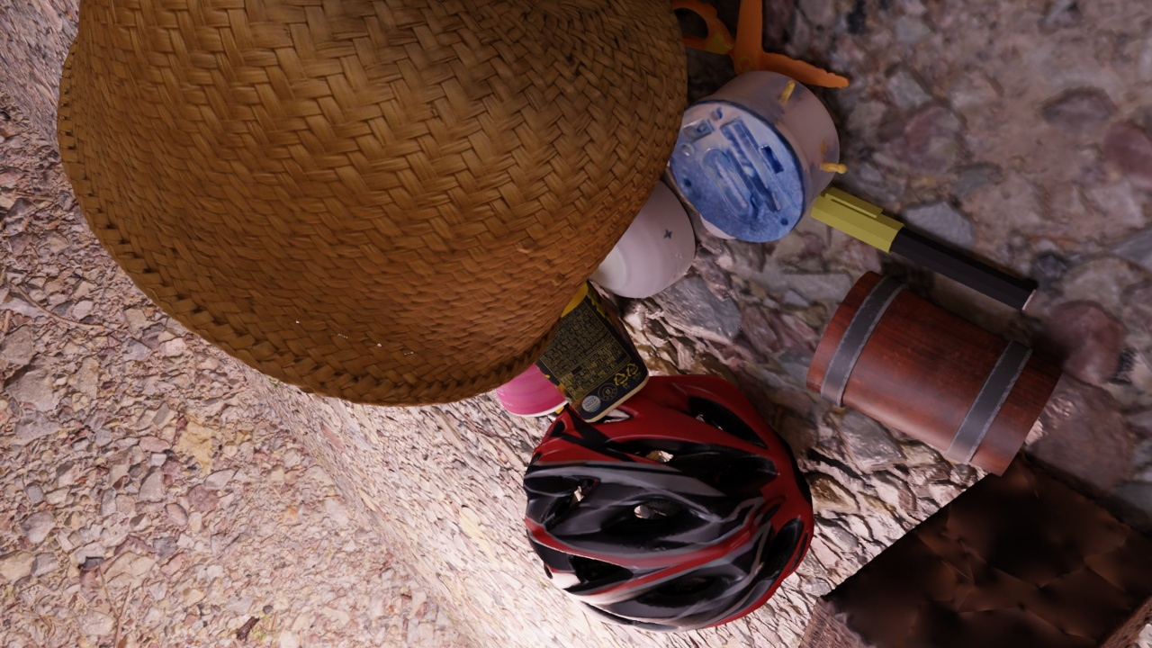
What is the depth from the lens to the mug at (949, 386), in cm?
48.1
